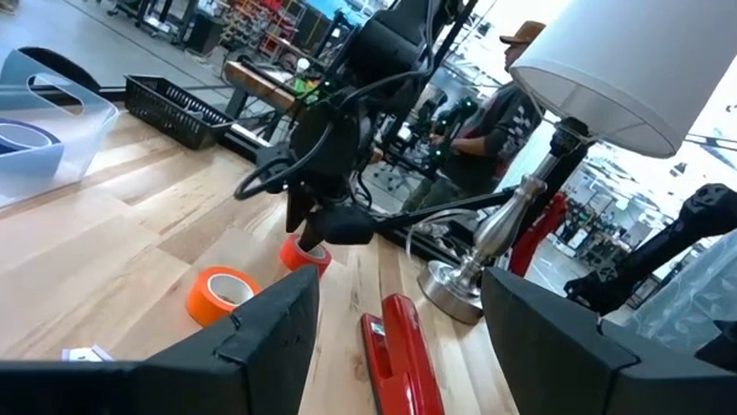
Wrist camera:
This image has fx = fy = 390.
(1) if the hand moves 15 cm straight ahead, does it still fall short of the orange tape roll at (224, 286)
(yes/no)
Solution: yes
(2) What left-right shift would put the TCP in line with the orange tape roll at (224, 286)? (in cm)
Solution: left: 14.3
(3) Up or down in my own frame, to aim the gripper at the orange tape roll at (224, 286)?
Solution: down
